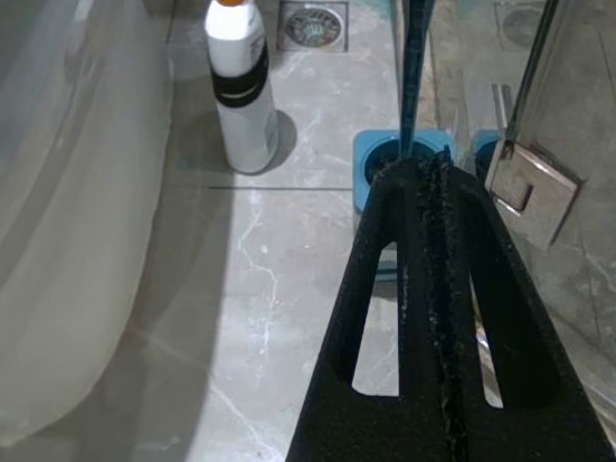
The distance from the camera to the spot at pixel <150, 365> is 74.3 centimeters.
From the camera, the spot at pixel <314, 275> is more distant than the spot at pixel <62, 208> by 18.8 centimeters.
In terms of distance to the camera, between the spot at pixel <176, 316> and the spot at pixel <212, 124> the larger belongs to the spot at pixel <212, 124>.
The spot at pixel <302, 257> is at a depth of 79.7 centimeters.
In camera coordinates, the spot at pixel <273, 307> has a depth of 76.9 centimeters.
